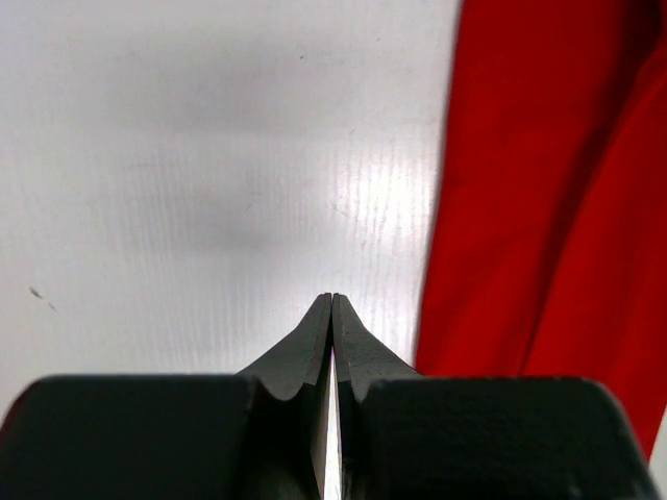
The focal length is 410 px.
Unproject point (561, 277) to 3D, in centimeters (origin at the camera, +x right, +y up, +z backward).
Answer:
(12.9, -1.2, -23.2)

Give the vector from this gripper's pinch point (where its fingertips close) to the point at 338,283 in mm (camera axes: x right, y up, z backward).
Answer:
(3, 2, -75)

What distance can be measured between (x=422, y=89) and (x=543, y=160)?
76mm

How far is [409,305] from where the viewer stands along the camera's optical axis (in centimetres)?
23.0

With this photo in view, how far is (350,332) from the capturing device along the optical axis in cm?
10.4

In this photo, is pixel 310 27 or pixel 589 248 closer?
pixel 310 27

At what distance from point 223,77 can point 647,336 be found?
0.936ft

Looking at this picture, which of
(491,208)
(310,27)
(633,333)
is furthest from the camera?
(633,333)

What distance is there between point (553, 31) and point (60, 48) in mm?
237

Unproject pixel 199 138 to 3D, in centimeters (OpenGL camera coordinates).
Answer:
(-6.7, 5.8, -20.1)

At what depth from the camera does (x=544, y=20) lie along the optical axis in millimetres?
199

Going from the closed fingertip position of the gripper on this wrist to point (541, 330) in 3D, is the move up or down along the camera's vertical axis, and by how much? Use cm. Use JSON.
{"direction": "down", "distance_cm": 2.6}

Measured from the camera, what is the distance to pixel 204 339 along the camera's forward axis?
0.225 metres

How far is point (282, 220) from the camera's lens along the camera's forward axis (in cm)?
21.4

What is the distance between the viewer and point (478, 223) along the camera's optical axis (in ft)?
0.725

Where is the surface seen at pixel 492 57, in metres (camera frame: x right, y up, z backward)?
(0.078, 0.099, -0.201)

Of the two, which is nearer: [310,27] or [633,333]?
[310,27]

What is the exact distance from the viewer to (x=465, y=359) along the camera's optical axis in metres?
0.239

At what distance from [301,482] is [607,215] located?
0.233m

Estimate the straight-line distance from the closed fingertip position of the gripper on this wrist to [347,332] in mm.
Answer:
46

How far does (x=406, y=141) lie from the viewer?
0.688 ft

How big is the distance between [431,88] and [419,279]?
0.100m

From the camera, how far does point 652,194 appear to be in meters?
0.225

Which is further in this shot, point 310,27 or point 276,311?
point 276,311

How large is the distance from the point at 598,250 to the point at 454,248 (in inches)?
3.32

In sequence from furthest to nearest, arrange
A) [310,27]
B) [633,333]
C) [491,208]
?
[633,333]
[491,208]
[310,27]

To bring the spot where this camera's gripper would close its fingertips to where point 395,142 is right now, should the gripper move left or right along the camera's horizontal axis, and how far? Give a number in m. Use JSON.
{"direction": "right", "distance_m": 0.032}
